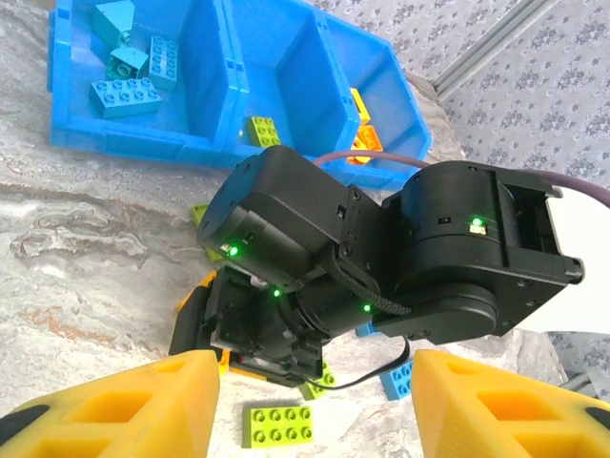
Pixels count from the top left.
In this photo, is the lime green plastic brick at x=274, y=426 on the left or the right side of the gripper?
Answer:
left
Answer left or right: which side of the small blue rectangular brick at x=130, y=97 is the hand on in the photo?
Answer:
right
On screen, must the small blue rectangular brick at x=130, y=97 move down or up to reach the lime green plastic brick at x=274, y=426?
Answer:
down
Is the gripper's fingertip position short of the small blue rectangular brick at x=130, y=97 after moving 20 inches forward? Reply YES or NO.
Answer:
NO
